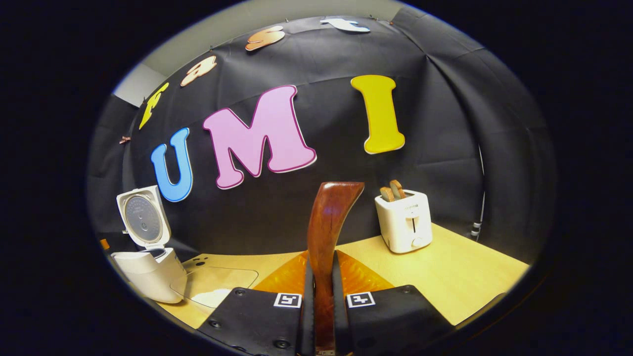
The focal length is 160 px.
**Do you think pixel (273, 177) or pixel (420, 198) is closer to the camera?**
pixel (420, 198)

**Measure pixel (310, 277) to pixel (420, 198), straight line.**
around 14.7 inches

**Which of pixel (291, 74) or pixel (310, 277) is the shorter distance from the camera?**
pixel (310, 277)

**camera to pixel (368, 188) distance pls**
around 19.7 inches

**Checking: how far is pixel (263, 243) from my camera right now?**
around 21.9 inches

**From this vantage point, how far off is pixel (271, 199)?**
around 19.8 inches

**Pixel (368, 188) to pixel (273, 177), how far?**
around 12.1 inches

